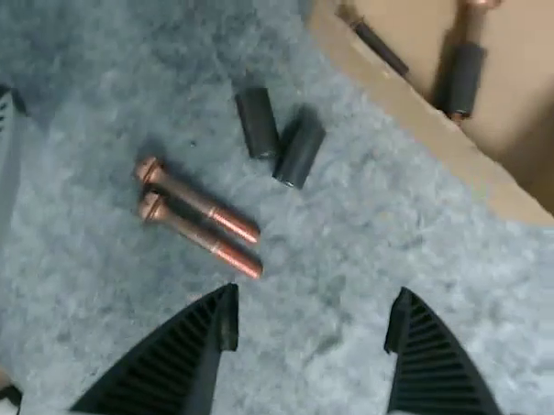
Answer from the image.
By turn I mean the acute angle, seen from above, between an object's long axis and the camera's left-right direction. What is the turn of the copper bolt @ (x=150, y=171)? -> 34 degrees
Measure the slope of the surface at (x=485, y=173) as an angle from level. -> 87 degrees
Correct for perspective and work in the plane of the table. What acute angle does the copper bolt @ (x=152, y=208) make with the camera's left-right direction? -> 36 degrees
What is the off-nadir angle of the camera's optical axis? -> 3 degrees
